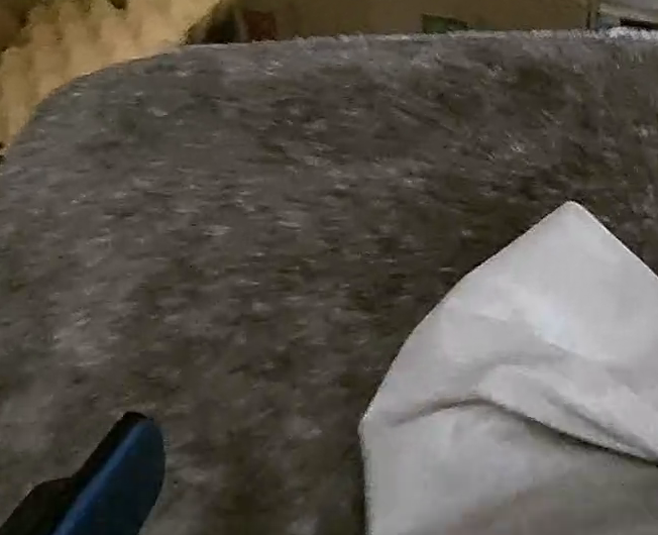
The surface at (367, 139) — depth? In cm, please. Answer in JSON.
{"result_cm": 22.2}

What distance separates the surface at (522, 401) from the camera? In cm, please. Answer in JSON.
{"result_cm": 12.4}

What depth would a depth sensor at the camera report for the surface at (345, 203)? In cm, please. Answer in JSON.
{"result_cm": 20.3}

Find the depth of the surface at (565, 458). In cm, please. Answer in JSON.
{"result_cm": 11.7}

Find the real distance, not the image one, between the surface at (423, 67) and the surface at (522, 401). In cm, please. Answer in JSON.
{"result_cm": 16.2}

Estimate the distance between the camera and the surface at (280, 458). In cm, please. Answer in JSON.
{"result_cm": 14.9}

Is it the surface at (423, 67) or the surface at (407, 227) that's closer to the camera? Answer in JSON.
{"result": "surface at (407, 227)"}

